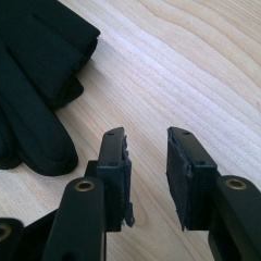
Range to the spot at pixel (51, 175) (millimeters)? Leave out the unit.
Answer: 132
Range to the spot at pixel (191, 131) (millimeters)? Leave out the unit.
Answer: 148
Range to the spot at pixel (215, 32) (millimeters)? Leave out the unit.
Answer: 168
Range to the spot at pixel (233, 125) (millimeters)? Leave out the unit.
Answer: 148
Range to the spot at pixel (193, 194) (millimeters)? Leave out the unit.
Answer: 74
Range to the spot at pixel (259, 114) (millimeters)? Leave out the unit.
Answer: 150
